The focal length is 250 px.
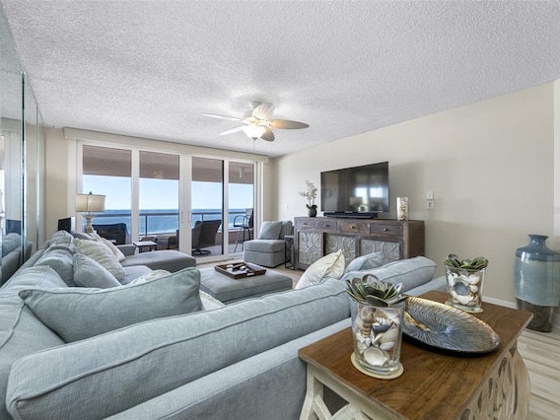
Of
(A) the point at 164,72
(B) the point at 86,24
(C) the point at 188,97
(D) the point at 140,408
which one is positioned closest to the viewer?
(D) the point at 140,408

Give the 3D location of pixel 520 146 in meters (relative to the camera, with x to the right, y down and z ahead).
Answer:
(2.50, -0.66, 2.74)

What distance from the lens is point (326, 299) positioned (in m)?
1.03

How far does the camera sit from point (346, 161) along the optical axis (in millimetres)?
4509

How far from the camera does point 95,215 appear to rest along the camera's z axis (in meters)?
4.31

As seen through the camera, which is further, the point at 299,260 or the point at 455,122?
the point at 299,260

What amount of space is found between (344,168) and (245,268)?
2673 millimetres

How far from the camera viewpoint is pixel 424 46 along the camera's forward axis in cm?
195

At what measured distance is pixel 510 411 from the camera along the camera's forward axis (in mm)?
1163

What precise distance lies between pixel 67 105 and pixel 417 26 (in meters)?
3.67

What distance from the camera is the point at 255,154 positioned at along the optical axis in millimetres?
5700

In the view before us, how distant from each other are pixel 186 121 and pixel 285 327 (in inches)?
134

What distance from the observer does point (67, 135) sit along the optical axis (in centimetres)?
377

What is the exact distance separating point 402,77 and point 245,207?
4.16 meters

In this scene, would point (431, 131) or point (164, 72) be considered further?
point (431, 131)

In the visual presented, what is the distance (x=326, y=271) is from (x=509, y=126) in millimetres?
2858

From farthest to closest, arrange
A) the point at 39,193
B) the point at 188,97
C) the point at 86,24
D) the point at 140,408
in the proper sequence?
the point at 39,193
the point at 188,97
the point at 86,24
the point at 140,408

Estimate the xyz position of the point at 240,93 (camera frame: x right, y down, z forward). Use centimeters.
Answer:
(-42, -123, 266)

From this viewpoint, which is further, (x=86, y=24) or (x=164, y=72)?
(x=164, y=72)

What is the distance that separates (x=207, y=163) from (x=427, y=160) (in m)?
3.96

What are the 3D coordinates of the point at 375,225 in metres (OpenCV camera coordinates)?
(1.28, 0.21, 3.48)

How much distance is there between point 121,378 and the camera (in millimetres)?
563

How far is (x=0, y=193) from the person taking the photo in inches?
54.3
